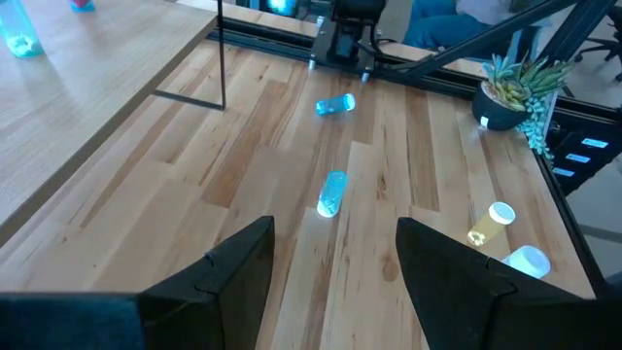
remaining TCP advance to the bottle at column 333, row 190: 9.0 in
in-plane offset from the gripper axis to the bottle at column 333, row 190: 0.5 in right / 3.1 in down
